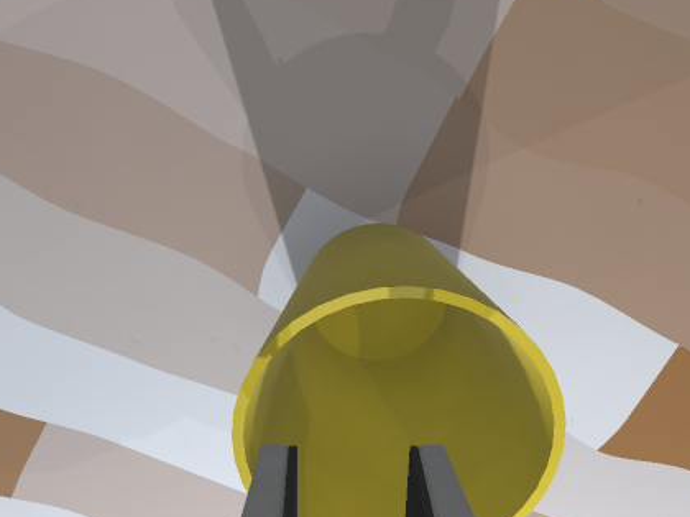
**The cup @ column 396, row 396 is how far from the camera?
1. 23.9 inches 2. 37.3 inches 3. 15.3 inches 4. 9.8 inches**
4. 9.8 inches

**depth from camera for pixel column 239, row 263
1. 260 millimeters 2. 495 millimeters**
1. 260 millimeters

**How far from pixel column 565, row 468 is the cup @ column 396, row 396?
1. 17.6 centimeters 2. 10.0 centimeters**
2. 10.0 centimeters

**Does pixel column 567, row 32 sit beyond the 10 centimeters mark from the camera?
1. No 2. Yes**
2. Yes

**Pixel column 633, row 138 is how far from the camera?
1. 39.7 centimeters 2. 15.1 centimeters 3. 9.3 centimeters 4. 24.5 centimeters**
4. 24.5 centimeters

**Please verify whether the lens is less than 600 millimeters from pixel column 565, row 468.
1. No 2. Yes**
2. Yes

